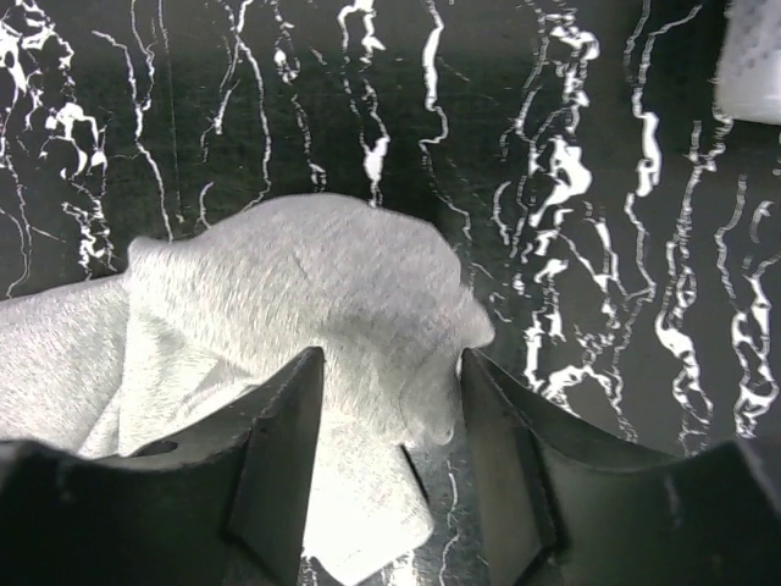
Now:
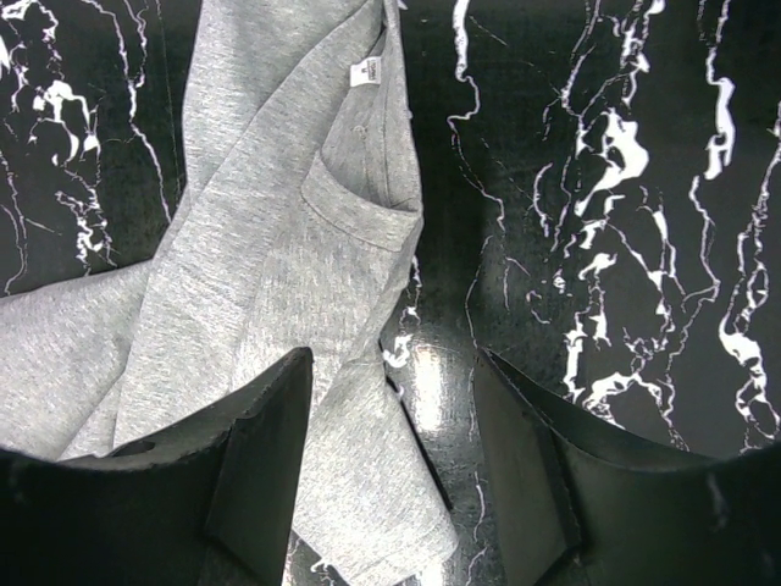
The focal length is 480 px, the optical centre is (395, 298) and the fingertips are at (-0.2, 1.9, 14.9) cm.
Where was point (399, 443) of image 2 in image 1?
[379, 434]
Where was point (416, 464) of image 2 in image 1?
[395, 452]
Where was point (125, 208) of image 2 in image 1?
[127, 217]
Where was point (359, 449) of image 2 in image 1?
[342, 440]
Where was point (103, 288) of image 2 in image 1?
[105, 291]
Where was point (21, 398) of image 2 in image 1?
[19, 395]
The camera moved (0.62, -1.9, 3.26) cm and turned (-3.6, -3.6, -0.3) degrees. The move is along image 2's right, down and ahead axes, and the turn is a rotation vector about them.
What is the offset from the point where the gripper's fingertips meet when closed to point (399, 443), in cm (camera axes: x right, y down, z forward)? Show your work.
In image 1: (379, 434)
Lens distortion: small
Corrected for the turn = (379, 434) rotated by (3.6, 3.6, 0.3) degrees = (409, 402)
Shift in y = 402 - 443 = -41 px
Pixels from centre = 402 - 298 = 104 px
Depth = (focal length · move down - pixels from centre · move ahead) / shift = (480 · (-1.9) - 104 · 3.26) / (-41) = (-912 - 339.04) / (-41) = -1251.04 / (-41) = 30.5 cm
Right of the camera = (x - centre x) · depth / focal length = (399 - 395) · 30.5 / 480 = 0.3 cm
Down from the camera = (y - centre y) · depth / focal length = (443 - 298) · 30.5 / 480 = 9.2 cm
Offset = (right, down, depth) - fingertips = (0.3, 9.2, 30.5) - (-0.2, 1.9, 14.9) = (0.5, 7.3, 15.6) cm
Between the fingers? no
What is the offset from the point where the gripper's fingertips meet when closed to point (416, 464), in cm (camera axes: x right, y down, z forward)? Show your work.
In image 1: (395, 452)
Lens distortion: small
Corrected for the turn = (395, 452) rotated by (3.6, 3.6, 0.3) degrees = (424, 420)
Shift in y = 420 - 464 = -44 px
Pixels from centre = 420 - 298 = 122 px
Depth = (focal length · move down - pixels from centre · move ahead) / shift = (480 · (-1.9) - 122 · 3.26) / (-44) = (-912 - 397.72) / (-44) = -1309.72 / (-44) = 29.8 cm
Right of the camera = (x - centre x) · depth / focal length = (416 - 395) · 29.8 / 480 = 1.3 cm
Down from the camera = (y - centre y) · depth / focal length = (464 - 298) · 29.8 / 480 = 10.3 cm
Offset = (right, down, depth) - fingertips = (1.3, 10.3, 29.8) - (-0.2, 1.9, 14.9) = (1.5, 8.4, 14.9) cm
Between the fingers? no
